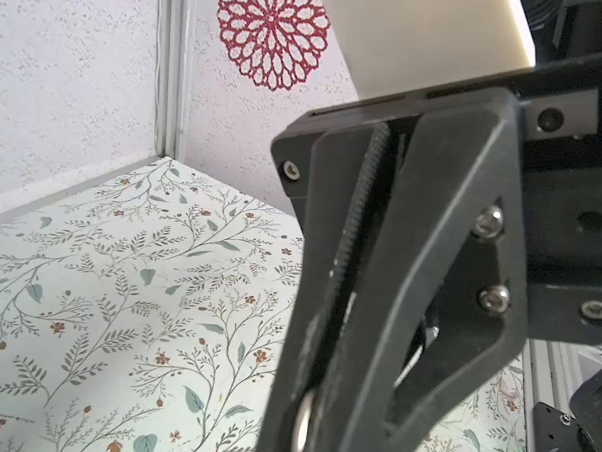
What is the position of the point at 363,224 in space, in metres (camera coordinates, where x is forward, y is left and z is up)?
(0.088, -0.014, 0.000)

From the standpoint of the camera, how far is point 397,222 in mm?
80

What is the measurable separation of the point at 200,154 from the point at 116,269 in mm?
357

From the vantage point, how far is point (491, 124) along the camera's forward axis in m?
0.08

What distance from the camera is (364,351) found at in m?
0.07

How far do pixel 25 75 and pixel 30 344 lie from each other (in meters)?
0.35

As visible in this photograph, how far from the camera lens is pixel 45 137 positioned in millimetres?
647

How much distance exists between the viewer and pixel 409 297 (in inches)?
2.87

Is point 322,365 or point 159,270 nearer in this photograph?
point 322,365

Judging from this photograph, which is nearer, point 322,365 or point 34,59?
point 322,365

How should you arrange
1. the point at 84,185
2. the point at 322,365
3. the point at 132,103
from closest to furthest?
the point at 322,365 → the point at 84,185 → the point at 132,103

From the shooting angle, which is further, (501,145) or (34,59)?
(34,59)

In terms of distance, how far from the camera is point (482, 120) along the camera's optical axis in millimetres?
85

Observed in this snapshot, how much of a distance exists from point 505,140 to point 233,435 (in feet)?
1.27

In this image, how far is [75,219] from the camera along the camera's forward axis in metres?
0.61

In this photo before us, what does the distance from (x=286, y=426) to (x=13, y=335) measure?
0.47m

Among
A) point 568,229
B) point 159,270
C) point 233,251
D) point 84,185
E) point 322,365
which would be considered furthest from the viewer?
point 84,185

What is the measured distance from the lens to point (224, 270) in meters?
0.59

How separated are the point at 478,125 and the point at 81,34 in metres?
0.70

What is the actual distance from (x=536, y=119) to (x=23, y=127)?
2.248 ft

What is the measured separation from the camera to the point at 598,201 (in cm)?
9.5

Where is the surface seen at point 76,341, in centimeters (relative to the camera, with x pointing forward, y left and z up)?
(44.6, 23.4, -11.6)

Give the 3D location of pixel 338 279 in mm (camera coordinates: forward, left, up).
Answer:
(82, -8, -10)
